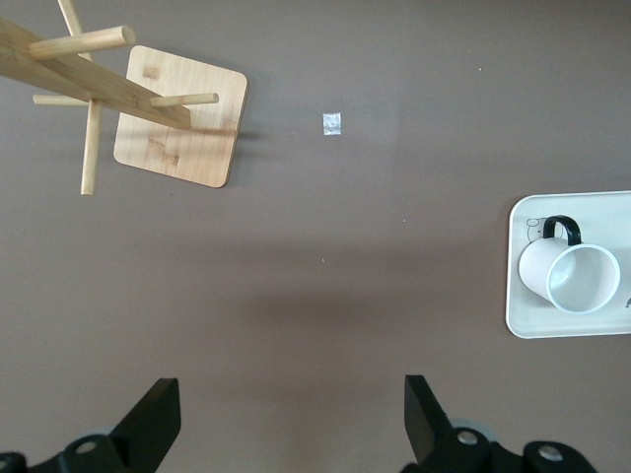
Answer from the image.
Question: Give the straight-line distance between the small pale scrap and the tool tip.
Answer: 44 centimeters

